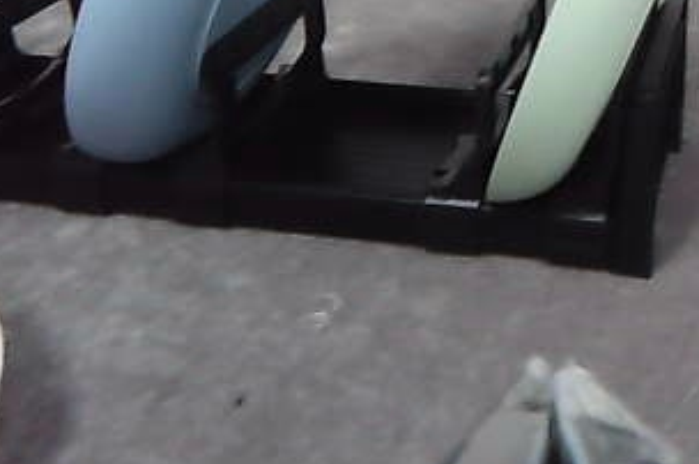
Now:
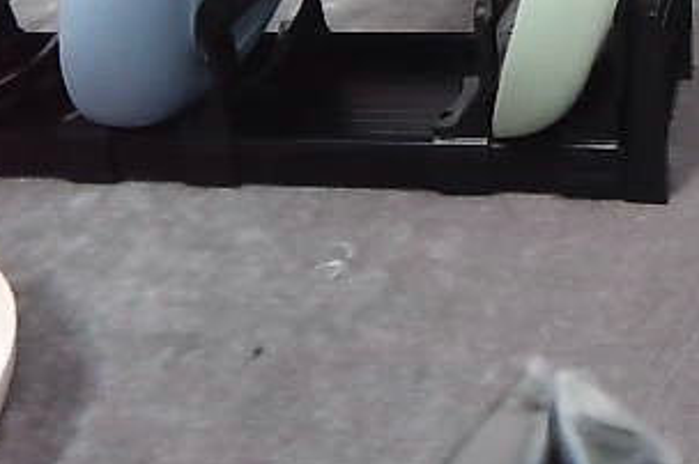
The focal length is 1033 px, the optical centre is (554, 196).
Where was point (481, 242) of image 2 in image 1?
[467, 304]
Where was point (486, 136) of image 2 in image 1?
[479, 199]
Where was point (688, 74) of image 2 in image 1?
[677, 148]
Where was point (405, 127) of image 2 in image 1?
[399, 182]
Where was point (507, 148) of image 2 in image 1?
[498, 211]
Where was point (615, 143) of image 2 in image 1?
[604, 215]
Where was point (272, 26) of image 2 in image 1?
[271, 68]
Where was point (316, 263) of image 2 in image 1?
[301, 313]
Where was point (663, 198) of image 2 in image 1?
[646, 273]
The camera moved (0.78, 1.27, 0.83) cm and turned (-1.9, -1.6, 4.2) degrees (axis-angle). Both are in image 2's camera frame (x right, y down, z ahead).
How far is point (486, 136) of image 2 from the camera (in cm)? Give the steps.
Match in image 1: (479, 199)
Lens distortion: small
With the camera's turn undone = (479, 199) rotated by (1.9, 1.6, -4.2) degrees = (507, 169)
Shift in y = 169 - 136 = 33 px
Pixels from centre = 169 - 196 = -27 px
Depth = (focal length · move down - pixels from centre · move ahead) / shift = (1033 · 1.27 - (-27) · 0.83) / 33 = (1311.91 - (-22.41)) / 33 = 1334.32 / 33 = 40.4 cm
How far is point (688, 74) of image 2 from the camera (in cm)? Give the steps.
Match in image 1: (677, 148)
Lens distortion: small
With the camera's turn undone = (677, 148) rotated by (1.9, 1.6, -4.2) degrees = (702, 103)
Shift in y = 103 - 74 = 29 px
Pixels from centre = 103 - 196 = -93 px
Depth = (focal length · move down - pixels from centre · move ahead) / shift = (1033 · 1.27 - (-93) · 0.83) / 29 = (1311.91 - (-77.19)) / 29 = 1389.1 / 29 = 47.9 cm
